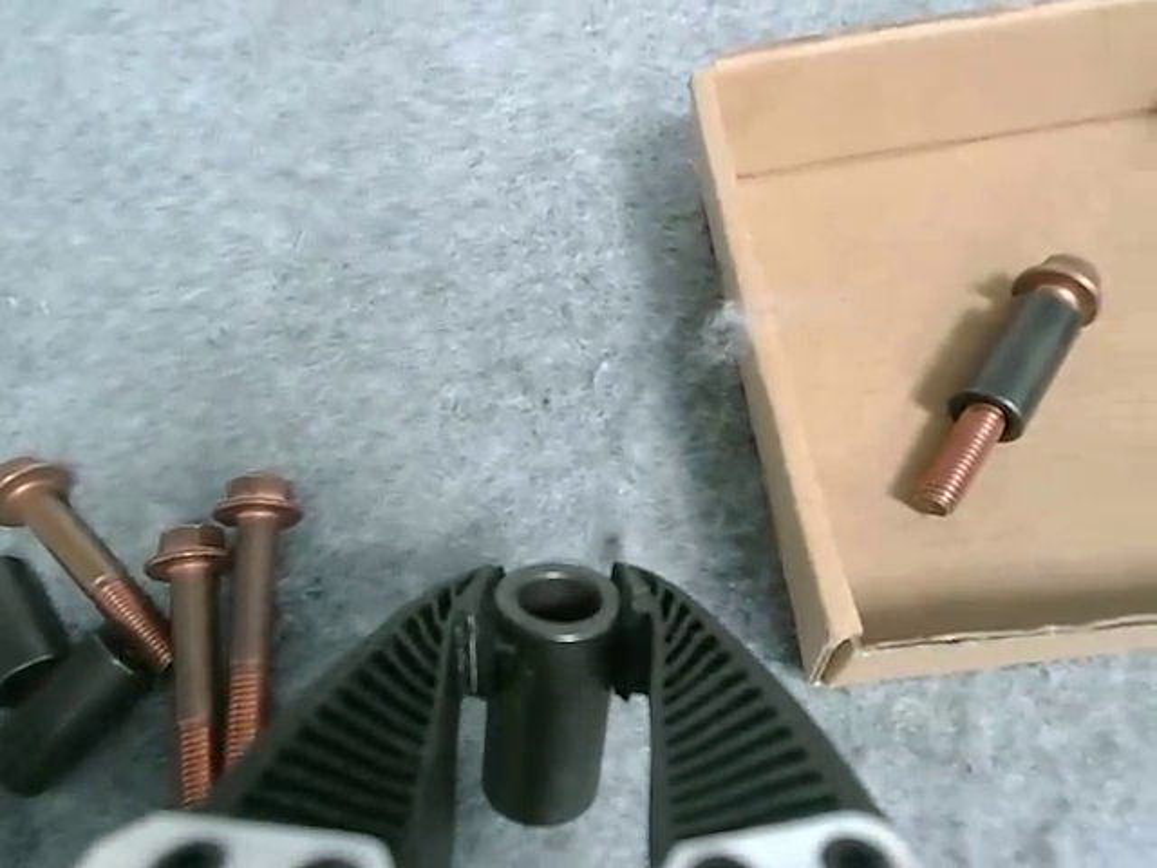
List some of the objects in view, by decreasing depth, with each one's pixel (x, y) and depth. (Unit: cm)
1. cardboard box: [875, 201]; 23.4 cm
2. copper flange bolt: [33, 490]; 20.9 cm
3. copper flange bolt: [1054, 299]; 20.0 cm
4. copper flange bolt: [259, 507]; 19.8 cm
5. copper flange bolt: [188, 557]; 19.3 cm

